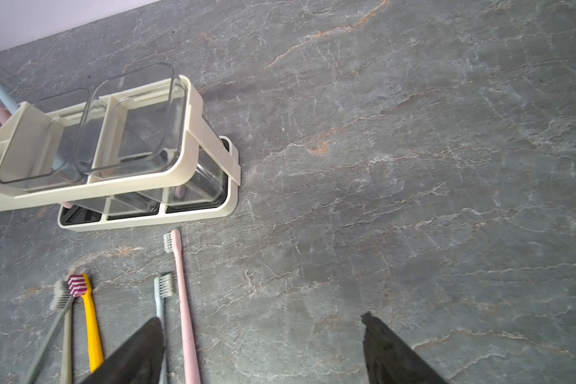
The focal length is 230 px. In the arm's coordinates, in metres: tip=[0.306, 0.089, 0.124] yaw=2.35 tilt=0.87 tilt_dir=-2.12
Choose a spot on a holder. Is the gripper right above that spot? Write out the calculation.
Holder: at (192, 106)
Going straight down, the gripper lands at: (299, 315)
Gap right in the picture ≈ -0.059 m
Gap up in the picture ≈ 0.134 m
Picture right, in the arm's axes = (cos(yaw), sin(yaw)) = (cos(2.35), sin(2.35)) = (-0.703, 0.711)
Picture up, in the arm's axes = (-sin(yaw), cos(yaw)) = (-0.711, -0.703)
Move = gap right × picture right + gap up × picture up = -0.059 × (-0.703, 0.711) + 0.134 × (-0.711, -0.703) = (-0.054, -0.136) m
Goal = tip + move = (0.306, 0.089) + (-0.054, -0.136) = (0.252, -0.047) m
Distance to move = √((-0.054)² + (-0.136)²) = 0.146 m
Lined up (within 0.02 m)? 0.146 ≥ 0.02, so no
